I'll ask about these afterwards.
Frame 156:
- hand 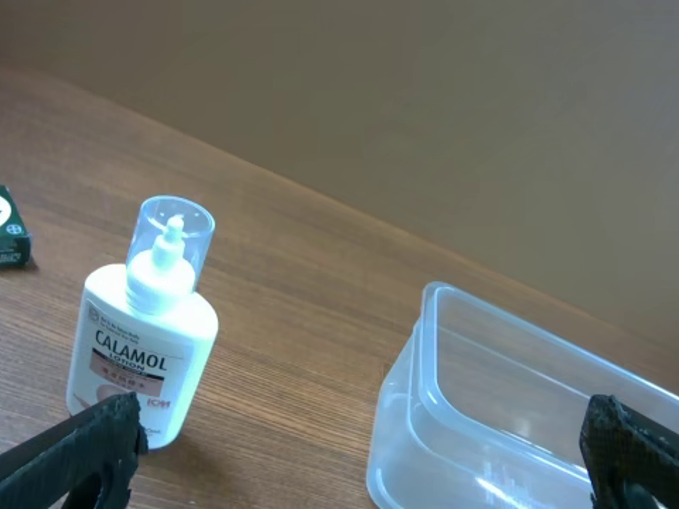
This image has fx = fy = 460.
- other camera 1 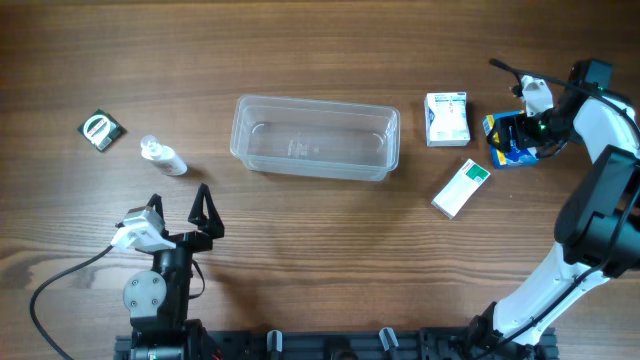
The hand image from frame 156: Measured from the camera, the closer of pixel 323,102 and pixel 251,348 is pixel 251,348.
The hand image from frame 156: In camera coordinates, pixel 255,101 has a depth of 0.57 m.
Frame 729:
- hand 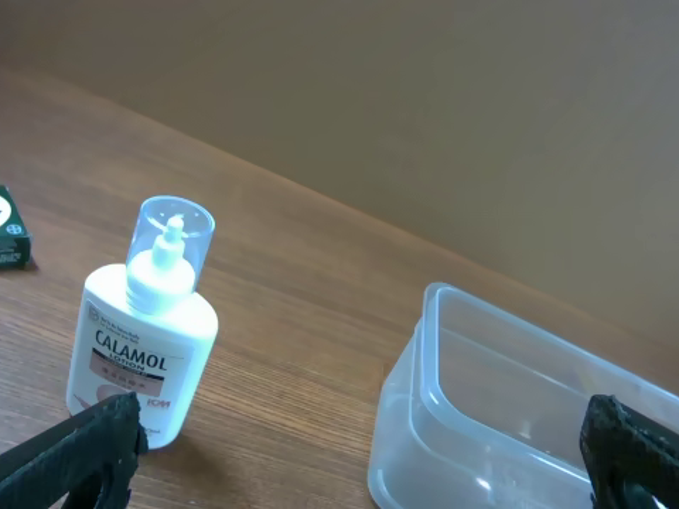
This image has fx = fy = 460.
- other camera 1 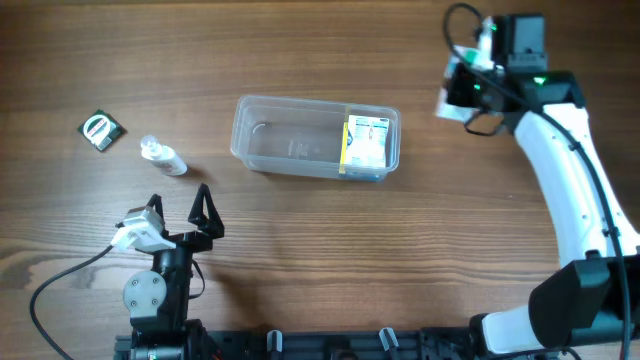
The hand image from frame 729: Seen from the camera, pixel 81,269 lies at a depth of 0.34 m.
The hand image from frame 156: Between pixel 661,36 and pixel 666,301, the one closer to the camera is pixel 661,36.
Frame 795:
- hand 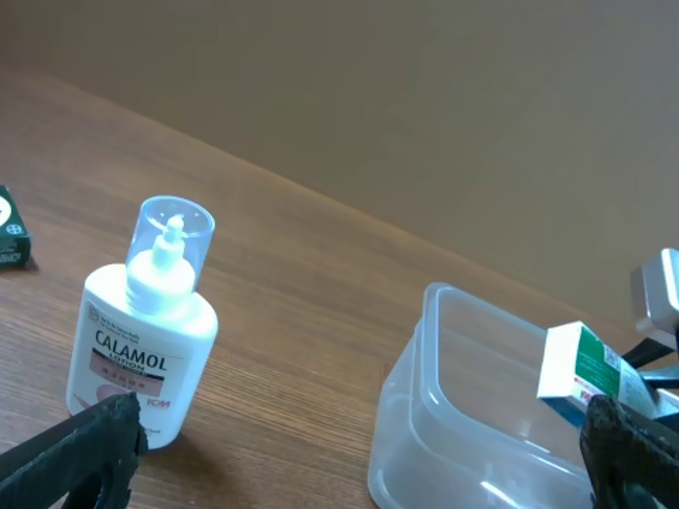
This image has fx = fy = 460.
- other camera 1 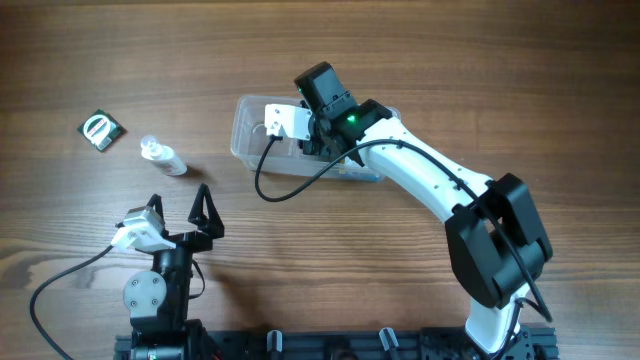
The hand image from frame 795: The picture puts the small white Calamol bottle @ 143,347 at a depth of 0.20 m.
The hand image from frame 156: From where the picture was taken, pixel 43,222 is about 0.36 m away.
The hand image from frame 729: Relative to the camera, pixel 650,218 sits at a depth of 0.60 m.
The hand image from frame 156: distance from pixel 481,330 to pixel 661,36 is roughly 0.42 m
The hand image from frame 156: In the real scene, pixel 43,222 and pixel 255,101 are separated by 0.29 m, point to point.
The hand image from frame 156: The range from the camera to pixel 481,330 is 0.34 m.
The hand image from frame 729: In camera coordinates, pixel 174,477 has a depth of 0.24 m.
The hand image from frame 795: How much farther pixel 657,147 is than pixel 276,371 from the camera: 0.21 m.
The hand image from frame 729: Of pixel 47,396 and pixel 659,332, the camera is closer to pixel 47,396.
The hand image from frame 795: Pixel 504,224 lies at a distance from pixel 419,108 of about 0.20 m.
